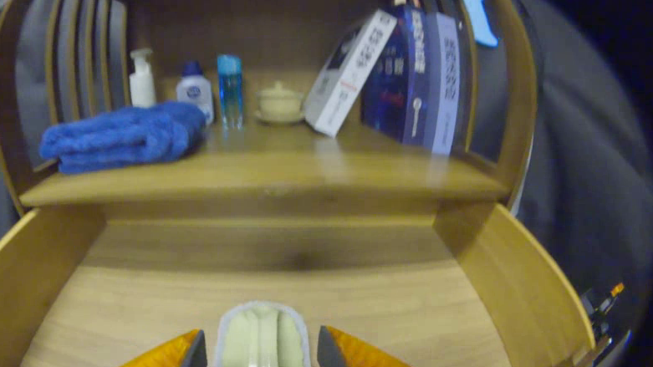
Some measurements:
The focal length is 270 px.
The spot at column 437, row 82 is more remote from the camera than the spot at column 110, row 121 by 131 mm.
Given the spot at column 94, row 366 and the spot at column 477, row 163, the farther one from the lens is the spot at column 477, row 163.
The distance from the camera to the spot at column 468, row 230 is 302 mm.
